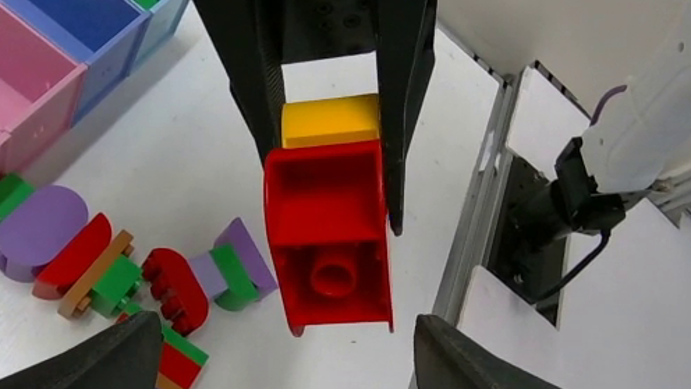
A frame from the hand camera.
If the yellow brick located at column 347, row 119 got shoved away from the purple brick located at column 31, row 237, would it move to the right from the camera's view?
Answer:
yes
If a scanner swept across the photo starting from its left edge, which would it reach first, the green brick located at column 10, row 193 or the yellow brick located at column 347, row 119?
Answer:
the green brick
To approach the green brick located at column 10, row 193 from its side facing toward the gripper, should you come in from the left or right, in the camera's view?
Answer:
right
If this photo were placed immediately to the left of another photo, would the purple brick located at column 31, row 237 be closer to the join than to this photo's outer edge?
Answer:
no
